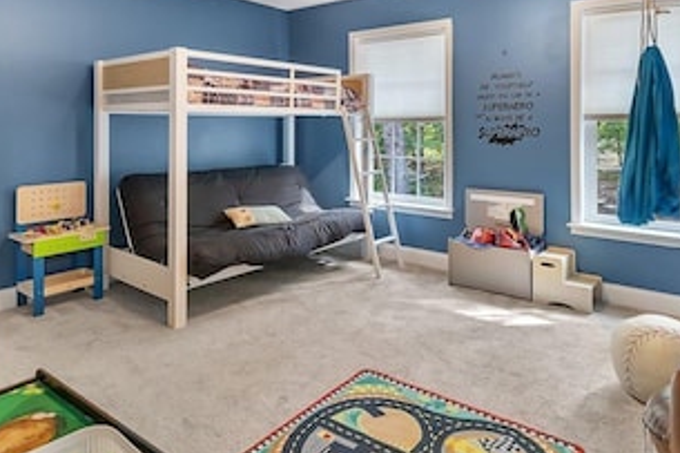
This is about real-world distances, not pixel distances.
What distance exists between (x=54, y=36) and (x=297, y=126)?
2.51 m

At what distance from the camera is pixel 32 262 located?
371 centimetres

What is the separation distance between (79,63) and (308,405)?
118 inches

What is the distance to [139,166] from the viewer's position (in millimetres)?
4320

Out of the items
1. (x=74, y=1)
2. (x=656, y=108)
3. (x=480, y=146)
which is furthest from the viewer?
(x=480, y=146)

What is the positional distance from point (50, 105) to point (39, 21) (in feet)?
2.01

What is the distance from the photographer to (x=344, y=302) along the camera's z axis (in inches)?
151

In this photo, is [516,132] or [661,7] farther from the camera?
[516,132]

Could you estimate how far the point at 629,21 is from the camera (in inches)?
136

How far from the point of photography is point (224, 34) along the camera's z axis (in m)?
4.77

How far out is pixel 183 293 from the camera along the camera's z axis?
340 cm

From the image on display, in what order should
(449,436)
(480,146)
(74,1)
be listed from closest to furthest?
(449,436), (74,1), (480,146)

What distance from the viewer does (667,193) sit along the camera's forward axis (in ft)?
10.4

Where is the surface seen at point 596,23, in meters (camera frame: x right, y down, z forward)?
(1.88, -1.51, 3.60)

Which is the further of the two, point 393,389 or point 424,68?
point 424,68

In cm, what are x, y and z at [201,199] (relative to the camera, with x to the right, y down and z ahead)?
(-115, -27, 434)

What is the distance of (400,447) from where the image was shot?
2.27 meters

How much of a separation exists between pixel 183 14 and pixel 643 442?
4.33 meters

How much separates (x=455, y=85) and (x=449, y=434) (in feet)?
9.55

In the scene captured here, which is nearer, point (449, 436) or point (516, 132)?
point (449, 436)

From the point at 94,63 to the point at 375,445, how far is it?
3313mm

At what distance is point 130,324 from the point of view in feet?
11.2

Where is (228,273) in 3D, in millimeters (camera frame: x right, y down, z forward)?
(-779, 275, 3758)
